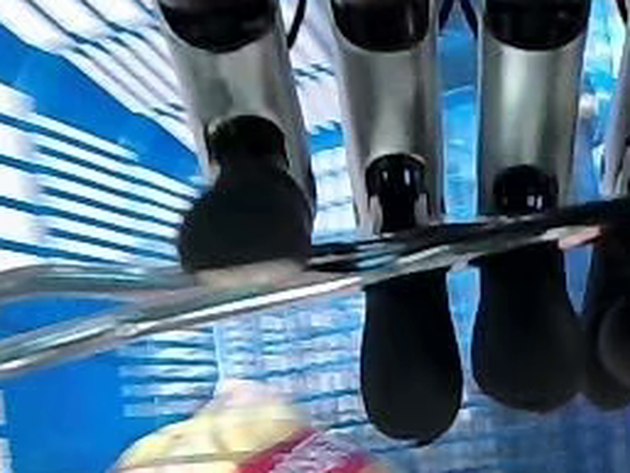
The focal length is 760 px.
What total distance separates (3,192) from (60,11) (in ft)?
0.255

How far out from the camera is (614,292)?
0.411ft

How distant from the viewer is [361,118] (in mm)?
136

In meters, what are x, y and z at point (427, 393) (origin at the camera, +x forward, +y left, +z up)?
(0.126, -0.019, -0.026)

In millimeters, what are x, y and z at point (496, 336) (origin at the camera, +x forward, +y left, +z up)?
(128, -31, -17)

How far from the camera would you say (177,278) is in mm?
124

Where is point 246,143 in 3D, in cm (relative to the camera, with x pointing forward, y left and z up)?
(12.6, 1.0, 1.4)

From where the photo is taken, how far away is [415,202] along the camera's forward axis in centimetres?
13.9

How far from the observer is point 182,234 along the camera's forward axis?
12.0 centimetres

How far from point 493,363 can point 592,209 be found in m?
0.030

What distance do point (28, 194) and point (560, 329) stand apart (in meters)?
0.295

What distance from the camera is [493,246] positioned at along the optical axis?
12.4cm

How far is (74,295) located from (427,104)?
6.6 centimetres

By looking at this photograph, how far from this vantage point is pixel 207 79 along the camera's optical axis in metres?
0.121

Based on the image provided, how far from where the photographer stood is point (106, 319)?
0.129 metres

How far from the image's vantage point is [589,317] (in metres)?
0.128

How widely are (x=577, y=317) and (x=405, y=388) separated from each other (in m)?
0.032
